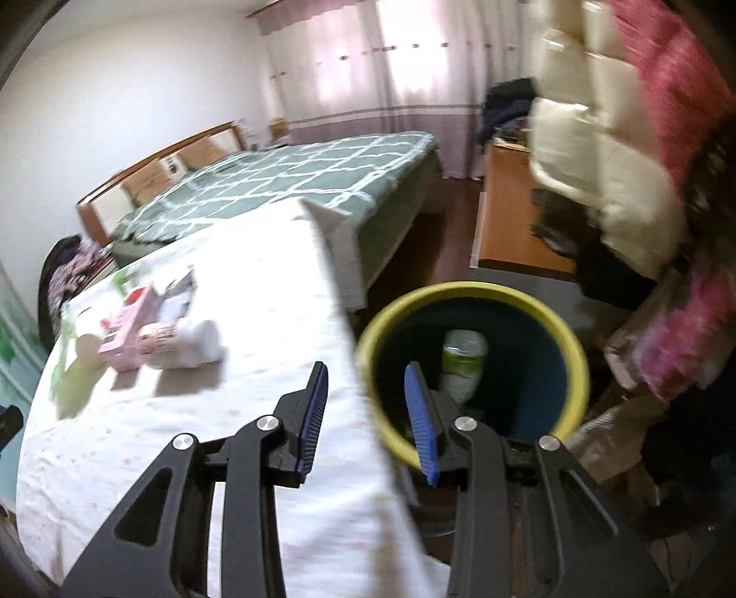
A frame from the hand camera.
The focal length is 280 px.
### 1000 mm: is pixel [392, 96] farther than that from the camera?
Yep.

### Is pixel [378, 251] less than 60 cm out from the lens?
Nope.

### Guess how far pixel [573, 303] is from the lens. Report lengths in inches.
It's roughly 20.6 in from the lens.

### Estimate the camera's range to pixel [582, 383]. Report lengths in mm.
About 199 mm.

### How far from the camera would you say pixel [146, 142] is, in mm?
That's 1670 mm.

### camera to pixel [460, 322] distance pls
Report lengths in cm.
It's roughly 34.7 cm from the lens.

